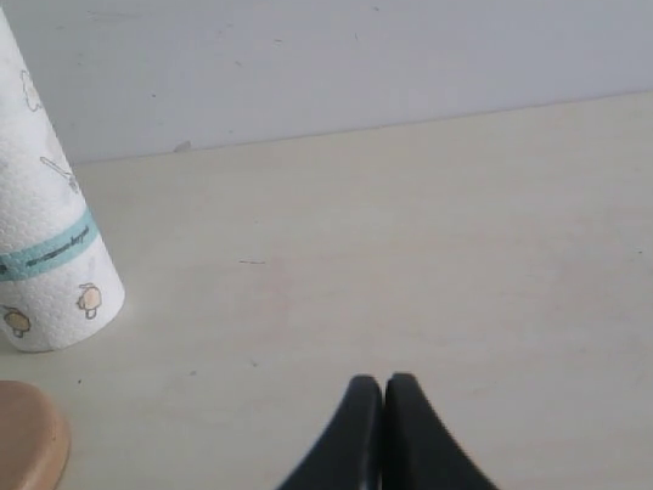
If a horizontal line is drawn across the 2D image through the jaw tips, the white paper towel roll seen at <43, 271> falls above it.
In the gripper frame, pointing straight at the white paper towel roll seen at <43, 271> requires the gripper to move down.
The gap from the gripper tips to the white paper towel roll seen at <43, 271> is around 13.7 in.
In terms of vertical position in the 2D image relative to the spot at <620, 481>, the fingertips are further up.
